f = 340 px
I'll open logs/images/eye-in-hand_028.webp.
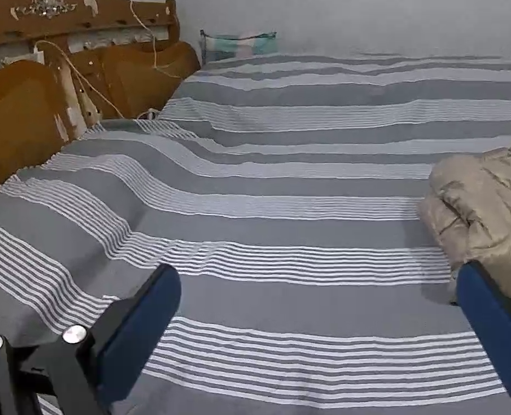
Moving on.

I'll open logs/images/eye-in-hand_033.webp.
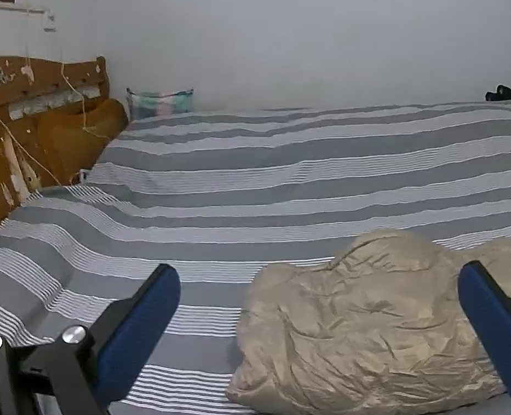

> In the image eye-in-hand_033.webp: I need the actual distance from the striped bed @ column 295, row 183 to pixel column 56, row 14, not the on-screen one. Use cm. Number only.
147.3
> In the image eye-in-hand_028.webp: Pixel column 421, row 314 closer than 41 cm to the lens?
Yes
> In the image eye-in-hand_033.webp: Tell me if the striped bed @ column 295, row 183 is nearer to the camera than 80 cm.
No
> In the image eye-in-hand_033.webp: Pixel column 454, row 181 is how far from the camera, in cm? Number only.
100.0
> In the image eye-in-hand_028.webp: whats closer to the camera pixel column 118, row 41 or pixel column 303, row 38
pixel column 118, row 41
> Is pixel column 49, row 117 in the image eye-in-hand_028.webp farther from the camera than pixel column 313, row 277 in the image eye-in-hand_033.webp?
Yes
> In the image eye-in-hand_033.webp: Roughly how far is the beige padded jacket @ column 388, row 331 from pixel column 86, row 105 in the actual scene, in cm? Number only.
175.4
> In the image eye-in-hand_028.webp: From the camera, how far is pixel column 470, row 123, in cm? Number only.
83.1
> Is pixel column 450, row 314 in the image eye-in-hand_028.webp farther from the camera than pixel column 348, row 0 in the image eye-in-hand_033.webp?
No
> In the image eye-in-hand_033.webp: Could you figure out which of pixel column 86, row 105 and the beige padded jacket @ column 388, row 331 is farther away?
pixel column 86, row 105
